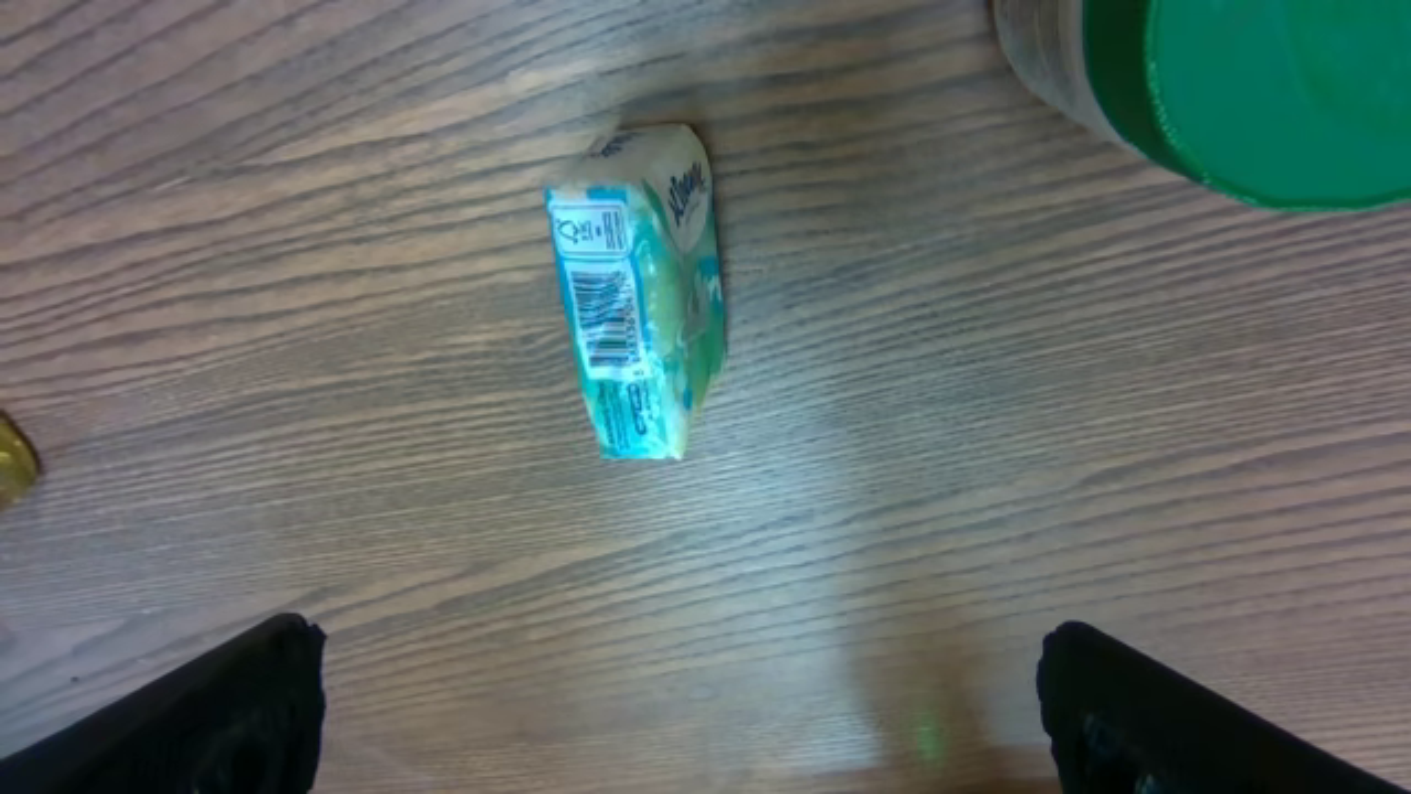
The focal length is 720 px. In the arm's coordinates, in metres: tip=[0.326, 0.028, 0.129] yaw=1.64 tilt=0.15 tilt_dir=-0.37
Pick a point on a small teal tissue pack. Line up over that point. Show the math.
Small teal tissue pack: at (640, 296)
Where the gripper would land: (731, 265)
Gap right in the picture ≈ -0.018 m
Gap up in the picture ≈ 0.013 m, ignoring height (the point only appears below the landing spot because of the viewpoint)
Picture right, in the arm's axes = (cos(yaw), sin(yaw)) = (cos(1.64), sin(1.64)) = (-0.069, 0.998)
Picture up, in the arm's axes = (-sin(yaw), cos(yaw)) = (-0.998, -0.069)
Move = gap right × picture right + gap up × picture up = -0.018 × (-0.069, 0.998) + 0.013 × (-0.998, -0.069) = (-0.012, -0.019) m
Goal = tip + move = (0.326, 0.028) + (-0.012, -0.019) = (0.314, 0.009) m
Distance to move = √((-0.012)² + (-0.019)²) = 0.022 m
Lined up to begin with (within 0.02 m)? 0.022 ≥ 0.02, so no
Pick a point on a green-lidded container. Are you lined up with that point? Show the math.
Green-lidded container: at (1235, 89)
Where the gripper would land: (731, 265)
Gap right in the picture ≈ 0.073 m
Gap up in the picture ≈ 0.062 m
Picture right, in the arm's axes = (cos(yaw), sin(yaw)) = (cos(1.64), sin(1.64)) = (-0.069, 0.998)
Picture up, in the arm's axes = (-sin(yaw), cos(yaw)) = (-0.998, -0.069)
Move = gap right × picture right + gap up × picture up = 0.073 × (-0.069, 0.998) + 0.062 × (-0.998, -0.069) = (-0.067, 0.069) m
Goal = tip + move = (0.326, 0.028) + (-0.067, 0.069) = (0.259, 0.097) m
Distance to move = √((-0.067)² + 0.069²) = 0.096 m
Lined up (within 0.02 m)? 0.096 ≥ 0.02, so no
